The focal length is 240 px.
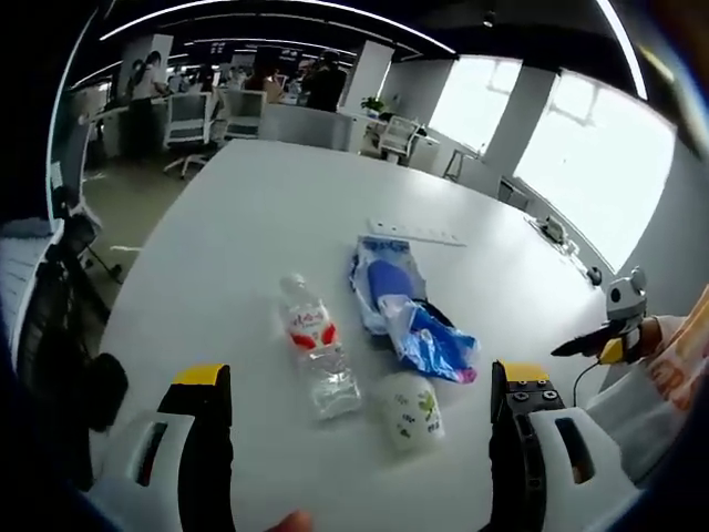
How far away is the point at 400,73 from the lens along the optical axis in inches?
187.05

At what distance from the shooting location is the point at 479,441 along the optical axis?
8.29 inches

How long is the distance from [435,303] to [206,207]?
0.482 m

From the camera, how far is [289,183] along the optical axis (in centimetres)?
56.5

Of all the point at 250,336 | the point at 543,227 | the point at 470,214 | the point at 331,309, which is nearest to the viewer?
the point at 250,336

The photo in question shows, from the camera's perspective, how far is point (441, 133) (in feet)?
11.849

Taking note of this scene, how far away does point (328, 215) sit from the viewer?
1.630 ft

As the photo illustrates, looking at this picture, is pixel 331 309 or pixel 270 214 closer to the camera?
pixel 331 309

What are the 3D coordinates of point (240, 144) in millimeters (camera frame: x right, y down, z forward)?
(-456, -449, 719)

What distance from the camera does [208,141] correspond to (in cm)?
176.1

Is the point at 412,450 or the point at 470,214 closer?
the point at 412,450

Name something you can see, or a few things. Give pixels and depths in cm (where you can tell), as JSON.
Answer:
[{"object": "white cup", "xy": [412, 411], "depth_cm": 18.2}, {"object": "white table", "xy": [243, 212], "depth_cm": 41.8}, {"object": "clear bottle", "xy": [316, 347]}, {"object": "white power strip", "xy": [414, 233], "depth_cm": 55.6}]

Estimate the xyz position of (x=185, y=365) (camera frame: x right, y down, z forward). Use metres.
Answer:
(-0.195, 0.113, 0.186)

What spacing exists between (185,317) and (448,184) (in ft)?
3.872

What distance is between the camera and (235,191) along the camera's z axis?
0.465 meters

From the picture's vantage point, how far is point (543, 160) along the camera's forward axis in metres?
1.921

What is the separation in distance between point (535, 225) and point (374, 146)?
263.6 centimetres

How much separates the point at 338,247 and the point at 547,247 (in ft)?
4.094
